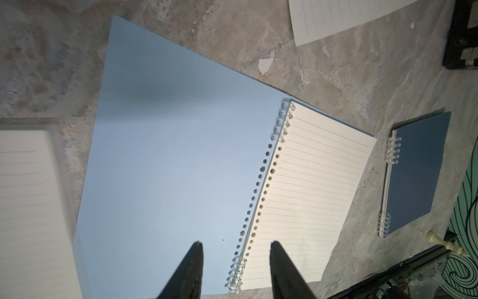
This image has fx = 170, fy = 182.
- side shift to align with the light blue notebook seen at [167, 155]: left: 7 cm
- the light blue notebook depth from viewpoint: 17 cm
